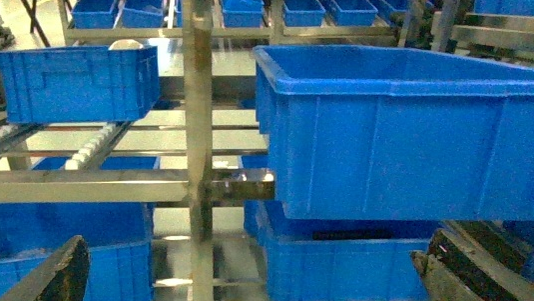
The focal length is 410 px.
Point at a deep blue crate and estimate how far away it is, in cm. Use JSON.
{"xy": [69, 84], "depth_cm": 87.7}
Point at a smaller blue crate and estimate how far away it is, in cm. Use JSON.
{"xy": [5, 240], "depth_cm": 106.9}
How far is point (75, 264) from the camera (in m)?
0.090
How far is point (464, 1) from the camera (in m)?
1.122
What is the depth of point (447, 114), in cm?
43.3
